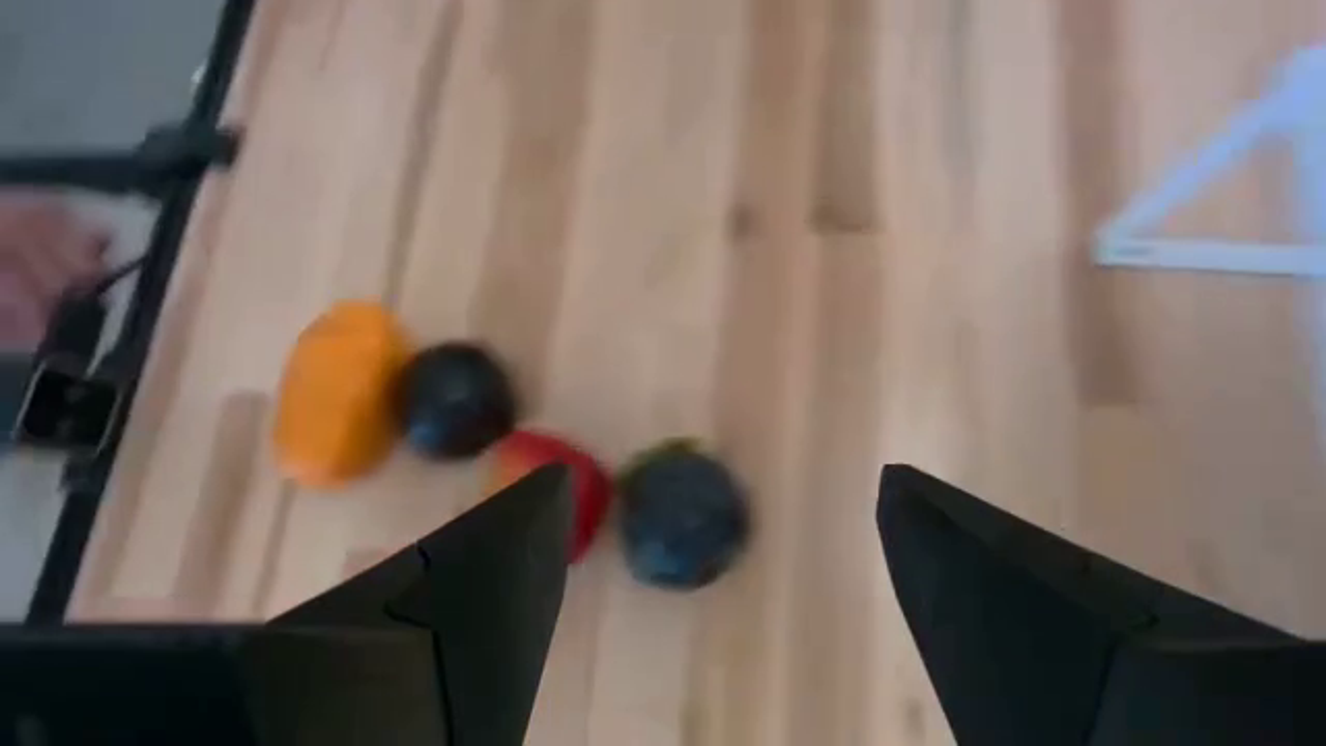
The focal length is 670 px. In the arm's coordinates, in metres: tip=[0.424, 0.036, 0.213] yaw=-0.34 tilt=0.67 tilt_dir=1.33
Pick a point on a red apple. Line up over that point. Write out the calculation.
Red apple: pixel (531, 448)
Spot straight below the gripper: (727, 546)
Error right in the image ≈ -0.085 m
Error up in the image ≈ 0.041 m
Image right, in the arm's axes = (cos(yaw), sin(yaw)) = (cos(-0.34), sin(-0.34)) = (0.943, -0.333)
Image up, in the arm's axes = (-sin(yaw), cos(yaw)) = (0.333, 0.943)
Move = error right × image right + error up × image up = -0.085 × (0.943, -0.333) + 0.041 × (0.333, 0.943) = (-0.067, 0.067) m
Target = tip + move = (0.424, 0.036) + (-0.067, 0.067) = (0.357, 0.103) m
Length of the move = √((-0.067)² + 0.067²) = 0.095 m
Lined up before moving (within 0.02 m)? 0.095 ≥ 0.02, so no
